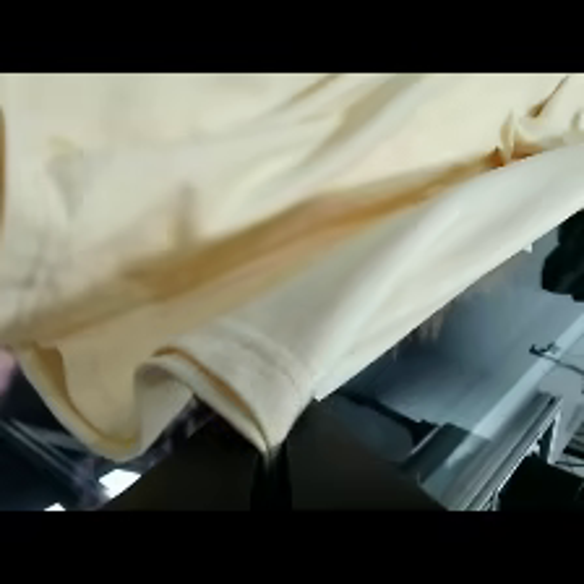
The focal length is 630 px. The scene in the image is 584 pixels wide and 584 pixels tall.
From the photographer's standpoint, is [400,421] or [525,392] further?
[525,392]

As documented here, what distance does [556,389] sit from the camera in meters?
0.885

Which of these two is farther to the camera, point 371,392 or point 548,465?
point 548,465

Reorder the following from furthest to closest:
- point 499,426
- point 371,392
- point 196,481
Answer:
point 499,426 → point 371,392 → point 196,481

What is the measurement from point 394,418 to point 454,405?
117 millimetres

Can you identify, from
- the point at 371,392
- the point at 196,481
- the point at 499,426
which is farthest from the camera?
the point at 499,426

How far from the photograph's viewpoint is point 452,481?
0.636 meters

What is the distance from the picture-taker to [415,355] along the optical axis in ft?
1.796

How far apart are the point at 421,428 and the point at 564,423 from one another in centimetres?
51.7

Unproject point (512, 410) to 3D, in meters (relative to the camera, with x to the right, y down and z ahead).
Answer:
(0.284, 0.129, 0.740)

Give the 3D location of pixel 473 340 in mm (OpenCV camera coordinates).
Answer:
(203, 39, 631)

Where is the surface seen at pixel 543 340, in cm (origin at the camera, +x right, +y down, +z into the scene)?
(34.0, 4.8, 78.5)

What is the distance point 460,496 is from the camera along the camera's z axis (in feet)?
2.184

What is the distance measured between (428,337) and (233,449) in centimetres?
45.2

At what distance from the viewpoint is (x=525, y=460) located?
2.481 ft

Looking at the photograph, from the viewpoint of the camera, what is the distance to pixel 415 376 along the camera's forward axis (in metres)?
0.557

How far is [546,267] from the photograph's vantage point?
737 mm

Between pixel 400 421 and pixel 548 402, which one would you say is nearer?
pixel 400 421

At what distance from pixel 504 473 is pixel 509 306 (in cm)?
19.6

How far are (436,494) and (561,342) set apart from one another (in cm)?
34.4

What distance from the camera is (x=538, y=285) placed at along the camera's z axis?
732 millimetres

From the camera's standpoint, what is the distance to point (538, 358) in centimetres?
77.2

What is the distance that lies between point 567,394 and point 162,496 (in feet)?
3.154
